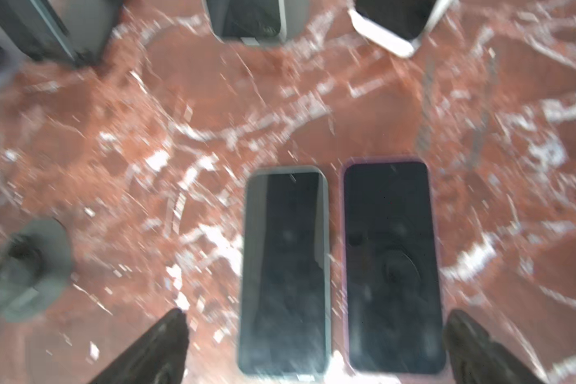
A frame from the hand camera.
Compared with the glossy phone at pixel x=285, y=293, which side is the white stand at pixel x=376, y=33 on in the image, left or right?
right
Please say whether the glossy phone is too wide for gripper fingers that open to 0.09 m.
No
The white stand at pixel x=376, y=33 stays where it is. Does the glossy phone need to move up or down in the image to get there?
up
